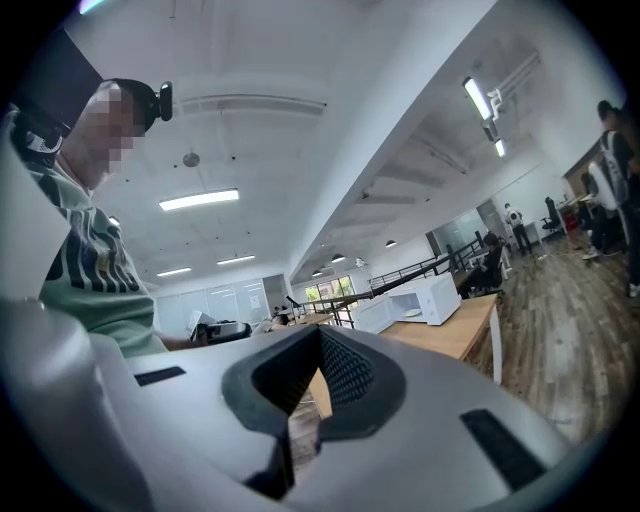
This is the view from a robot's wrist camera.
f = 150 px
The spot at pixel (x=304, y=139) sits 7.4 ft from the camera.
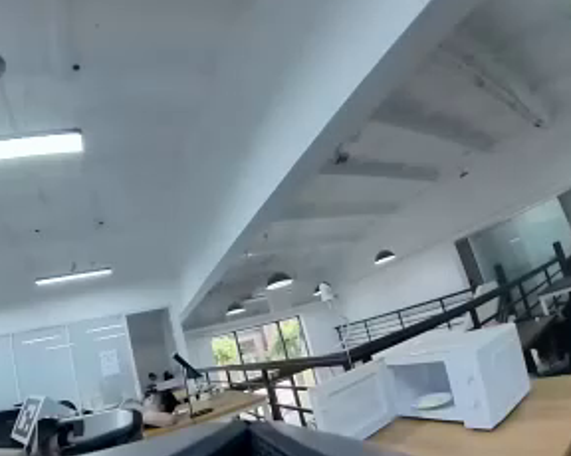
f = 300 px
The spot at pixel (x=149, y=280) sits 17.9 ft from the camera.
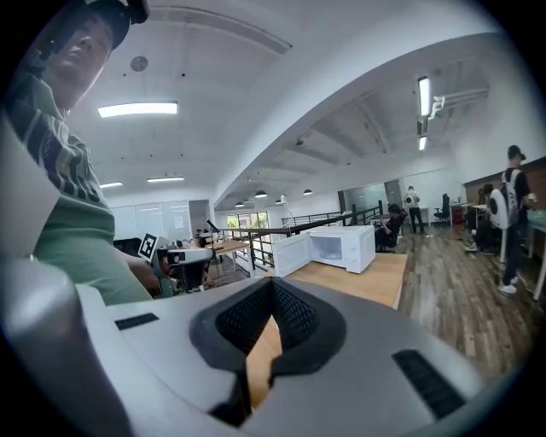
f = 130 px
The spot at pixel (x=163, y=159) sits 11.4 ft from the camera.
